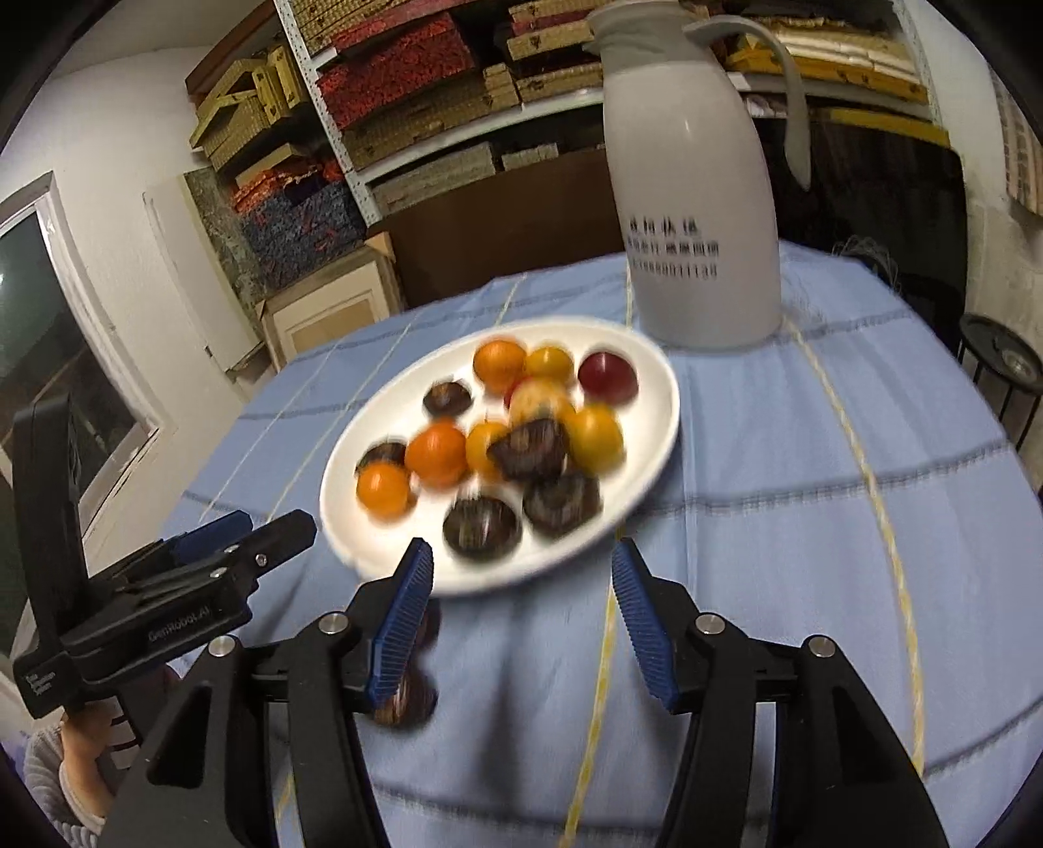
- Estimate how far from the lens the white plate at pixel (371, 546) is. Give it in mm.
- The camera is 235 mm from the white plate at pixel (371, 546).
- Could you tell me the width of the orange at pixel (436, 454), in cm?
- 4 cm wide.
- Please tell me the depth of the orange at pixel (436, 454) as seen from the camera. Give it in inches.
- That's 10 in.
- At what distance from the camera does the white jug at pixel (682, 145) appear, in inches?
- I'd say 8 in.
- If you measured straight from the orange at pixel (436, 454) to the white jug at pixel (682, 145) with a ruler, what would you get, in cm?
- Looks like 27 cm.
